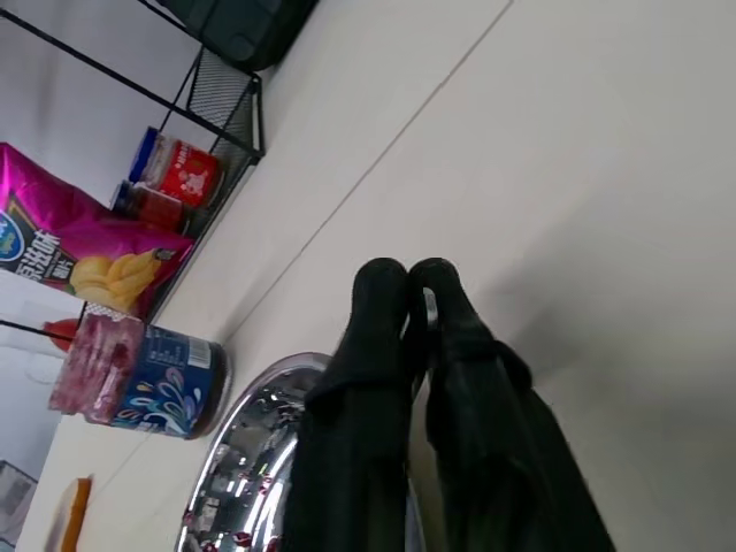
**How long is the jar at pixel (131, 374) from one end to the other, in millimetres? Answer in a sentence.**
End to end, the jar at pixel (131, 374) spans about 85 millimetres.

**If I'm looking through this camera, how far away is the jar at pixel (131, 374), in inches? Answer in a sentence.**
The z-distance from the camera to the jar at pixel (131, 374) is 9.5 inches.

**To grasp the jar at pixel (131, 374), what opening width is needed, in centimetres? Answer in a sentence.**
The jar at pixel (131, 374) is roughly 5.7 centimetres across.

